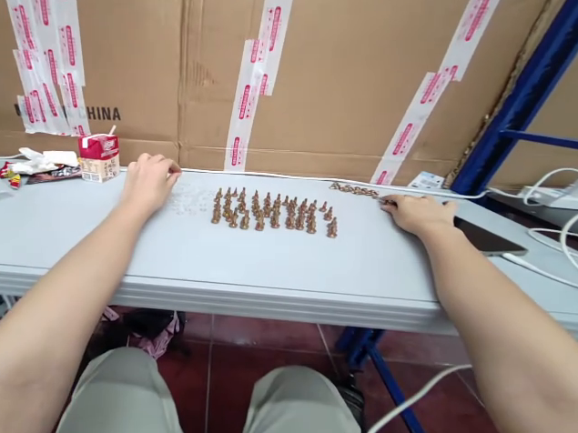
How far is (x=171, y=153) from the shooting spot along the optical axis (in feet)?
1.797

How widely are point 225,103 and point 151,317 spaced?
0.959 meters

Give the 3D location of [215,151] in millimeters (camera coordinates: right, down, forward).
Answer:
(-147, -177, 561)

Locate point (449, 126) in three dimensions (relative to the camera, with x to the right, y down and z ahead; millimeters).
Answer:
(300, -236, 639)

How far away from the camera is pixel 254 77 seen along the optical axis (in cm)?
48.2

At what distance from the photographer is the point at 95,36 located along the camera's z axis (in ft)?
1.207

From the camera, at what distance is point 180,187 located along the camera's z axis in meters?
0.469

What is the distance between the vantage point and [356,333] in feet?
3.601

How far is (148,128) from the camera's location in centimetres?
50.3

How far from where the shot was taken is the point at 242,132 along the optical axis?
0.548 metres

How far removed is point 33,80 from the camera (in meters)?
0.382

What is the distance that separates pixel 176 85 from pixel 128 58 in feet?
0.347

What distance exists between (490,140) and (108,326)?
1.250m

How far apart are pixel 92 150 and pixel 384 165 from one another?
58.5cm

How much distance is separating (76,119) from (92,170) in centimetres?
17.8

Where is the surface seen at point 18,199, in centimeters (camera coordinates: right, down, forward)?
(-41.3, -2.7, 34.7)

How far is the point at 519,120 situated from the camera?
0.637 m
